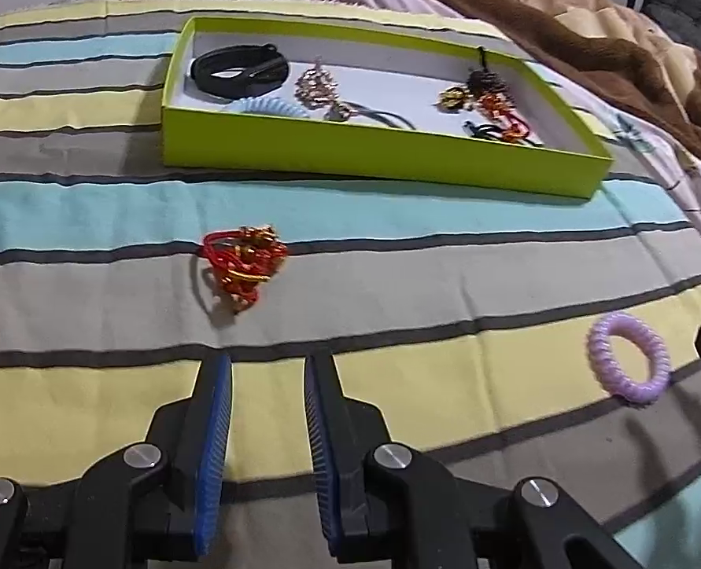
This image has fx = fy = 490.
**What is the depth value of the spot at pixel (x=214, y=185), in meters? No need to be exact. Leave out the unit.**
0.23

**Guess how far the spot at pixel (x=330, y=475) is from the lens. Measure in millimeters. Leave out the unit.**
78

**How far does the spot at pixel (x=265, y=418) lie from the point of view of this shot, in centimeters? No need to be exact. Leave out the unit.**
16

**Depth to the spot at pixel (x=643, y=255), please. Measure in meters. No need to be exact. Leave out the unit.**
0.28

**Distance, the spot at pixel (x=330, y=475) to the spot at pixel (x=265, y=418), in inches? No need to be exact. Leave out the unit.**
3

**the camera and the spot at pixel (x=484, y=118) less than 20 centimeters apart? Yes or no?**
no

